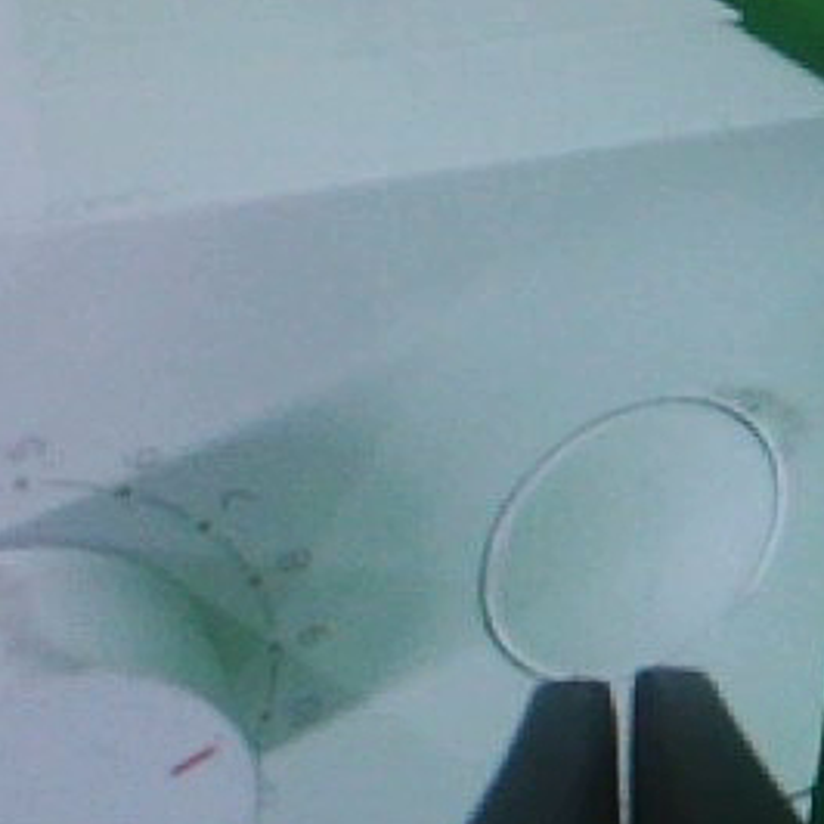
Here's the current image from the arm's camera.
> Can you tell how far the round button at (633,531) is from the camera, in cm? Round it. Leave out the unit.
16
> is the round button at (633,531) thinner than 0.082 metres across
yes
